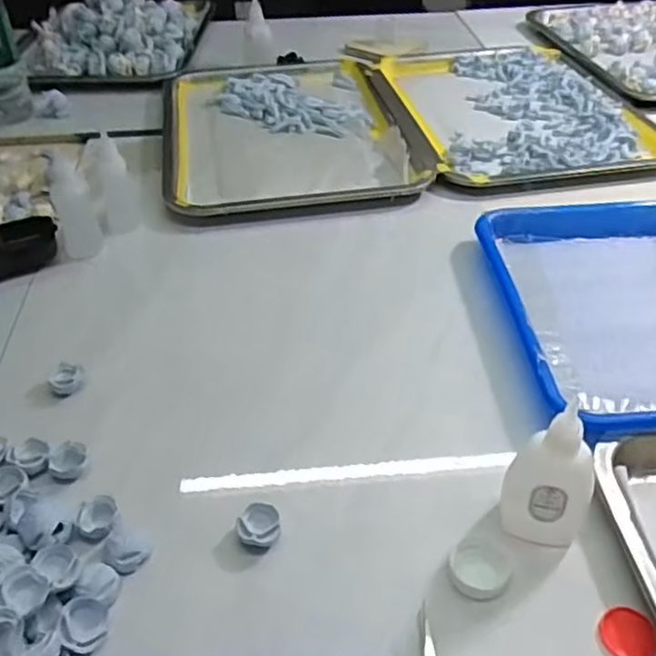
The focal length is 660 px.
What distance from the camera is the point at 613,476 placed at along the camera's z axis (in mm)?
370

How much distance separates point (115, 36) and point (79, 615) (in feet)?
2.569

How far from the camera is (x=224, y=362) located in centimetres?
46.1

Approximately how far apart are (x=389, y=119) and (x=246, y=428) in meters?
0.456

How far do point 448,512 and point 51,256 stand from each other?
1.293 feet

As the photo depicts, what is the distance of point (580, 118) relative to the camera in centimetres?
74.2

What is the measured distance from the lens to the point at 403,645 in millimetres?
318

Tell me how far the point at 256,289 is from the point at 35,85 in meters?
0.482

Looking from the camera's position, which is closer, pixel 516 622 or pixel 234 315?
pixel 516 622

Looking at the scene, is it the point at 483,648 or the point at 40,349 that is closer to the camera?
the point at 483,648

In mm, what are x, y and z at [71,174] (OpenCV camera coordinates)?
(-214, -128, 554)

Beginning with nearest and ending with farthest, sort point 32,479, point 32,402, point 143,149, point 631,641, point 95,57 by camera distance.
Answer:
point 631,641, point 32,479, point 32,402, point 143,149, point 95,57

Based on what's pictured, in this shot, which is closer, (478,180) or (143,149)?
(478,180)

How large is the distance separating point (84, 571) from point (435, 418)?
22.7cm

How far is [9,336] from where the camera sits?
0.485m

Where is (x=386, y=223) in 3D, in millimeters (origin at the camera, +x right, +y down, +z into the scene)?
(53, -96, 603)

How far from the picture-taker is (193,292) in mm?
518

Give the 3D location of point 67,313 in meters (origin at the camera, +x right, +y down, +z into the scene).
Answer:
(-0.200, -0.012, 0.510)

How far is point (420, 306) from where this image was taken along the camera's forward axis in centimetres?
51.8

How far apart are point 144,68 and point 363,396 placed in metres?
0.629

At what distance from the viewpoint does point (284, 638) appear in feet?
1.068

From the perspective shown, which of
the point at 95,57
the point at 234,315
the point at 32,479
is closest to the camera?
the point at 32,479

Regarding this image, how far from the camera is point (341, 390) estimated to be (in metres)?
0.451
